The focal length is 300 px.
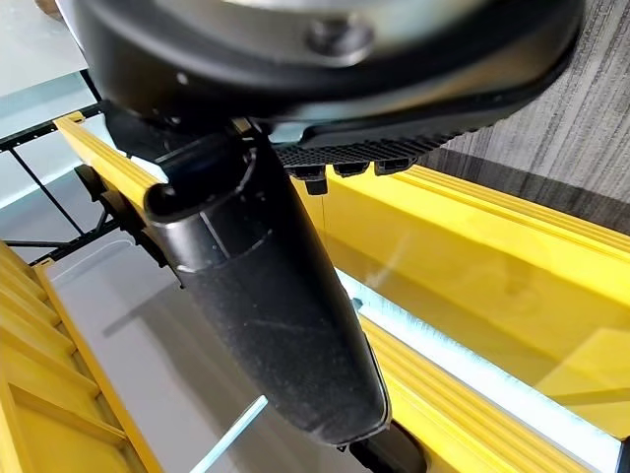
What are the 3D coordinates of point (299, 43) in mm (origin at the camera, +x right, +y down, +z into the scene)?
(-2, -30, 44)

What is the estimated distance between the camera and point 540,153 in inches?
24.17

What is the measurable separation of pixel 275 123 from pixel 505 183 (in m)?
0.808

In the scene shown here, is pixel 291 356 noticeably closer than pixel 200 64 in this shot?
No

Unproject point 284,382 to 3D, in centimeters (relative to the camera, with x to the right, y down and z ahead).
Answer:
(-0.7, 3.5, 7.7)

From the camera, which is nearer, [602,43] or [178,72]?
[178,72]

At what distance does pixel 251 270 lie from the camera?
61mm

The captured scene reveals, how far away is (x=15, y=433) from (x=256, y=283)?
0.545 meters

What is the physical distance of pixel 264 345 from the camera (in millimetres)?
70

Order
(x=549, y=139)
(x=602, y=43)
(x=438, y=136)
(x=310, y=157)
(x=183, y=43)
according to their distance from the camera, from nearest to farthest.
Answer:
(x=183, y=43) → (x=438, y=136) → (x=310, y=157) → (x=602, y=43) → (x=549, y=139)

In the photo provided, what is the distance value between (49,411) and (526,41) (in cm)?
77.7

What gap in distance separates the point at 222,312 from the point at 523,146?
76.5 centimetres

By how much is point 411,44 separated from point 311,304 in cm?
5.2

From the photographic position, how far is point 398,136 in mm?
62

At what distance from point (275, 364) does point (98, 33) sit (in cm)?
7.1

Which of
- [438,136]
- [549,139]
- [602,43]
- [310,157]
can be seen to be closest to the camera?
[438,136]

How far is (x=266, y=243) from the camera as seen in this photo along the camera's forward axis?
0.060 metres

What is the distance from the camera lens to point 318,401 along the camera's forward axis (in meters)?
0.081

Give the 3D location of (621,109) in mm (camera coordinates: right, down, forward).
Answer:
(520, -230, 489)

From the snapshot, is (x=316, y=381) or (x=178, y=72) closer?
(x=178, y=72)

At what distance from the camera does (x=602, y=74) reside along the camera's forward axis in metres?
0.480

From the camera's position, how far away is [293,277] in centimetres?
6.5

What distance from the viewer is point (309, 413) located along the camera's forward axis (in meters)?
0.083
